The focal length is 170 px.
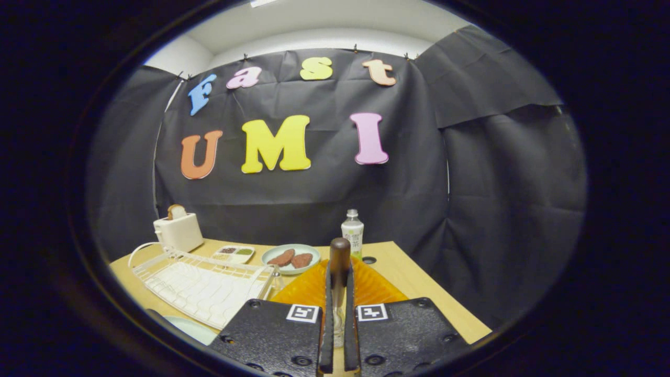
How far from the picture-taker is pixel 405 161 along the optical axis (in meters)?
0.799

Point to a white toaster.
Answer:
[178, 230]

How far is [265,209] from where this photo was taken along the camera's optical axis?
734mm

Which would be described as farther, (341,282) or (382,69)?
(382,69)

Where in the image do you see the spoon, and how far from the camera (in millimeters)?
[339,267], 101 millimeters

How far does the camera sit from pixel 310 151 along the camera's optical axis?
0.752 m

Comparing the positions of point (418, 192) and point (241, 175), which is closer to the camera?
point (241, 175)

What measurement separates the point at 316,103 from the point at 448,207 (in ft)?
3.104

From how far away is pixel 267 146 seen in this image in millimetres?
726

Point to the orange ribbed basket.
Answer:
[366, 288]

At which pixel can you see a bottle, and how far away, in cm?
(352, 233), 43.2 cm

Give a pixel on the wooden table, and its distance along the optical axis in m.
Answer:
(418, 283), 0.355 m

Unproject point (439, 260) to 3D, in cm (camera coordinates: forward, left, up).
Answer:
(81.2, -60.6, -47.1)

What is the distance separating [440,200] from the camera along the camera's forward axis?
2.592 ft

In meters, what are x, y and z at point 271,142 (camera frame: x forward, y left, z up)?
(0.728, 0.323, 0.275)

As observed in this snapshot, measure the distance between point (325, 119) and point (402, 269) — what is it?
31.29 inches

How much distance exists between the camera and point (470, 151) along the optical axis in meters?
0.599

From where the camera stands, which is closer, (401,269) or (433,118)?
(401,269)

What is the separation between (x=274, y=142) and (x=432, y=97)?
3.167 feet

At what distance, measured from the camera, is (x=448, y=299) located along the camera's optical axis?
24.6cm

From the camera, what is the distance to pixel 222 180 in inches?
27.67

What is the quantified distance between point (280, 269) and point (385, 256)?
0.358 m

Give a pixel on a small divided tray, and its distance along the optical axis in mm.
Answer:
(234, 254), 517 mm
